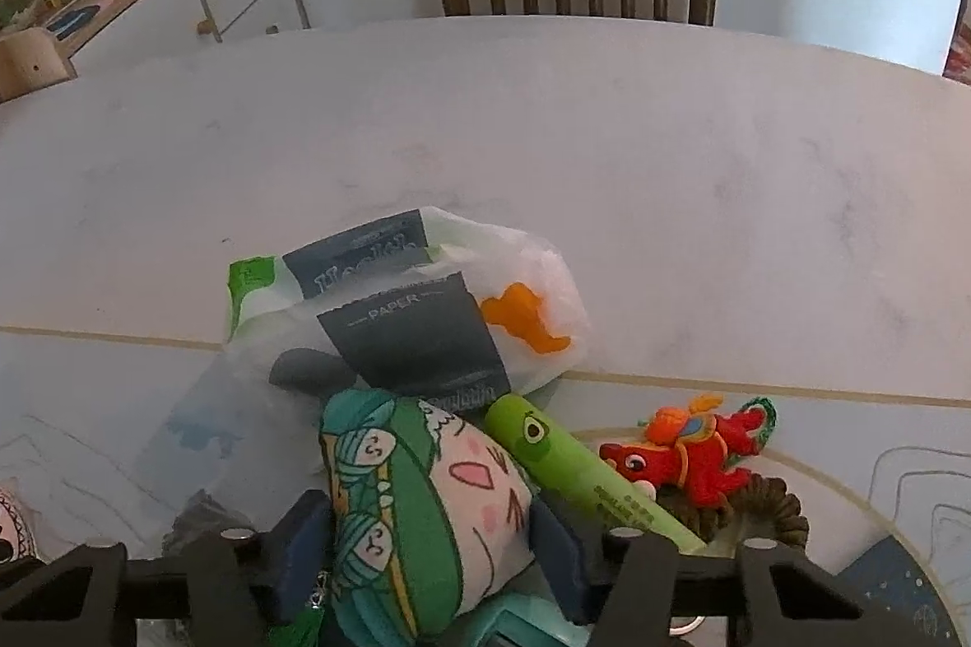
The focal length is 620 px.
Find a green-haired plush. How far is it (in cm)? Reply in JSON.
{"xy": [429, 500], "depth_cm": 12.5}
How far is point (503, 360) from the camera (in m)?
0.20
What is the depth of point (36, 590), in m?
0.07
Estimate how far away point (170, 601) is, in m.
0.08
